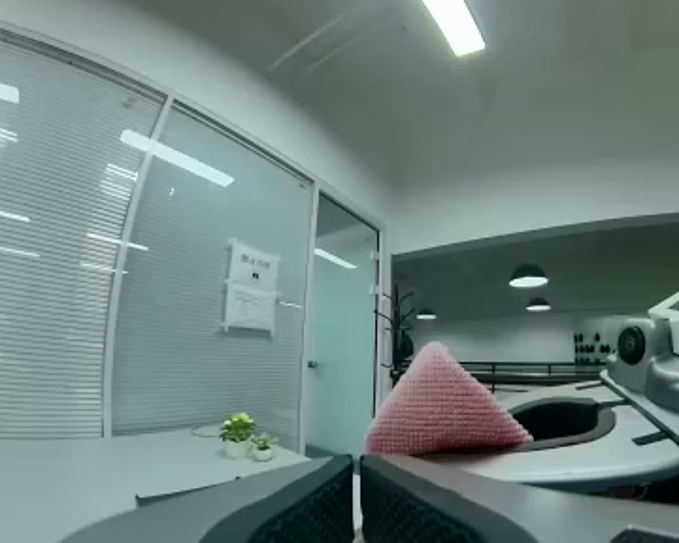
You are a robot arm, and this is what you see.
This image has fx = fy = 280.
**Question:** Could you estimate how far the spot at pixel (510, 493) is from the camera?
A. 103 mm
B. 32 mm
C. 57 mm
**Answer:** C

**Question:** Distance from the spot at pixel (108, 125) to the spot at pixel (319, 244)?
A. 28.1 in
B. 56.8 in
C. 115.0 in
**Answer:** B

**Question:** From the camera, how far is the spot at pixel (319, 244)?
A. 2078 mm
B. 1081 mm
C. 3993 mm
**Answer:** A

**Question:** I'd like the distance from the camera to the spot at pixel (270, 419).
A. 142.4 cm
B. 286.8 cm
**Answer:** A

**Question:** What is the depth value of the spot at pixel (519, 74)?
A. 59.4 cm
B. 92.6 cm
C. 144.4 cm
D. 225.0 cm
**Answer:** D

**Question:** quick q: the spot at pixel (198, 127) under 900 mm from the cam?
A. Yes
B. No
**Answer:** B

